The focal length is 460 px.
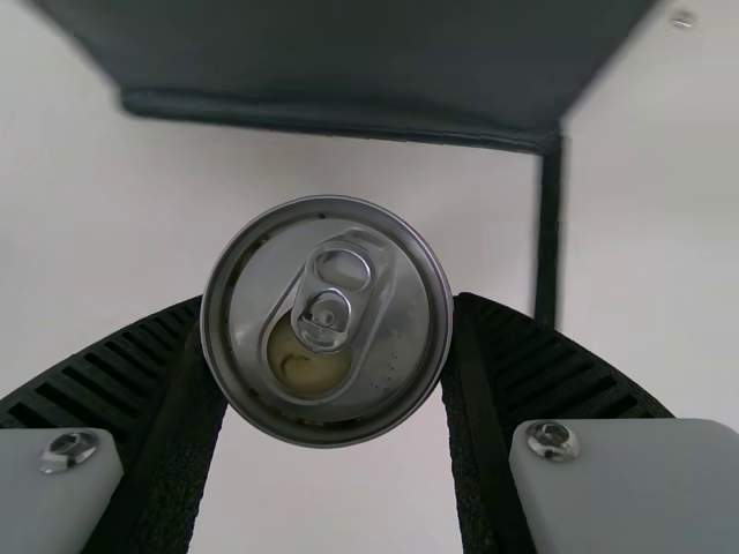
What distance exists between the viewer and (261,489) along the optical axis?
272 mm

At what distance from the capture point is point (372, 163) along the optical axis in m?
0.300

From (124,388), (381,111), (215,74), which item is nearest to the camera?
(124,388)

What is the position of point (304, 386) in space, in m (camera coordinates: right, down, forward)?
(-0.014, 0.023, 0.094)

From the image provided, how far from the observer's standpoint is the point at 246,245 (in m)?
0.098

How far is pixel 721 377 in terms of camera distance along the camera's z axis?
27.7 centimetres

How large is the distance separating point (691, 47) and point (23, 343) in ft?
1.594

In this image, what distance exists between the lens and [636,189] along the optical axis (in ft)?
0.966

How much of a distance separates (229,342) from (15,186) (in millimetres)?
303

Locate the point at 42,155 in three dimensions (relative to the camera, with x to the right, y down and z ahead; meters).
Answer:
(-0.223, -0.082, 0.305)

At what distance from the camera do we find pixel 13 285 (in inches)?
11.50

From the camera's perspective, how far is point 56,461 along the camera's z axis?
61 mm

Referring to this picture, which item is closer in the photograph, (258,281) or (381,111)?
(258,281)

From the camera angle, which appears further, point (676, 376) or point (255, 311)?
point (676, 376)

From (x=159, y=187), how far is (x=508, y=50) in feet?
0.749

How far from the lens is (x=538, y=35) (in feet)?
0.671

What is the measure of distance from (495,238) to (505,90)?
0.292 feet

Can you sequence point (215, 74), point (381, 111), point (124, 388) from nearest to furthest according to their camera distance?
1. point (124, 388)
2. point (215, 74)
3. point (381, 111)

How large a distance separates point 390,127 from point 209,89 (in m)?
0.116

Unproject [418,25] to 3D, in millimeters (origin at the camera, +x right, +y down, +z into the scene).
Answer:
(22, -115, 206)

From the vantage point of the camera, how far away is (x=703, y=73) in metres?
0.305

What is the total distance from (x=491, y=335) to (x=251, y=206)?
23.4cm

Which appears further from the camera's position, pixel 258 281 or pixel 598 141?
pixel 598 141
